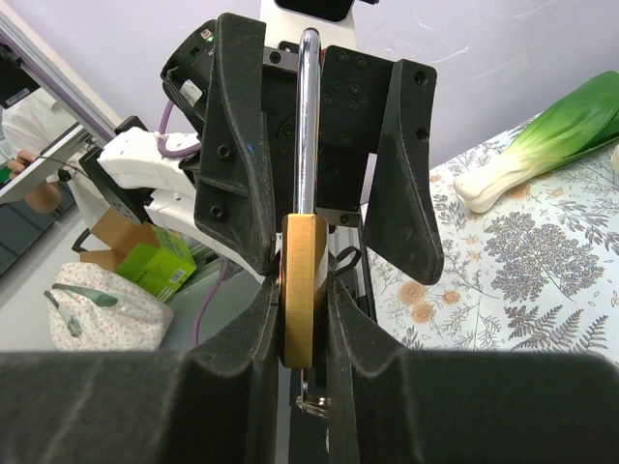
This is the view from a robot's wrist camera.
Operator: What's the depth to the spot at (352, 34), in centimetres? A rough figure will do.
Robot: 21
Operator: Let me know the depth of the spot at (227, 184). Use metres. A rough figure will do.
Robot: 0.17
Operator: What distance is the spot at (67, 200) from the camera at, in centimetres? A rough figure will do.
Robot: 247
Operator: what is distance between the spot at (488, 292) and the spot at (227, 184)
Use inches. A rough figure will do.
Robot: 15
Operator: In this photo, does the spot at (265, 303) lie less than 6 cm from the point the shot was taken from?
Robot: No.
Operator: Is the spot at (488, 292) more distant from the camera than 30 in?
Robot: No.
